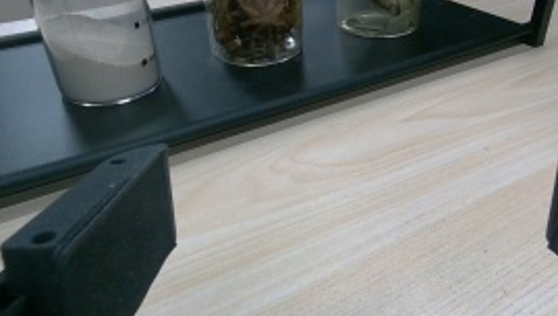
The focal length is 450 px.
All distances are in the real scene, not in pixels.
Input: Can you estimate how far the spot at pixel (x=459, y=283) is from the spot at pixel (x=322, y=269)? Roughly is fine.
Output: Straight-line distance, the spot at pixel (x=322, y=269) to the spot at pixel (x=459, y=283): 2 in.
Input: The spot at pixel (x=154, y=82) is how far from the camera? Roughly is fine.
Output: The distance from the camera to the spot at pixel (x=154, y=82) is 11 in.
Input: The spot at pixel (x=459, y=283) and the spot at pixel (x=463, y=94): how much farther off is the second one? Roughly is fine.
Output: Taking the spot at pixel (x=459, y=283) as the reference, the spot at pixel (x=463, y=94) is farther away by 4 in.
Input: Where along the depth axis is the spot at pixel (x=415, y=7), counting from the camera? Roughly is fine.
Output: The distance between the camera and the spot at pixel (x=415, y=7) comes out to 13 in.
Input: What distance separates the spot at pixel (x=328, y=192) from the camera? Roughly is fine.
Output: The estimated depth of the spot at pixel (x=328, y=192) from the camera is 8 in.
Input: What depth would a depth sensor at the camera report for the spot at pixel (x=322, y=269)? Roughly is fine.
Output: From the lens, the spot at pixel (x=322, y=269) is about 7 in away.
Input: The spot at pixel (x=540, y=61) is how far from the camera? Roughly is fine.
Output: The camera sees the spot at pixel (x=540, y=61) at a depth of 12 in.
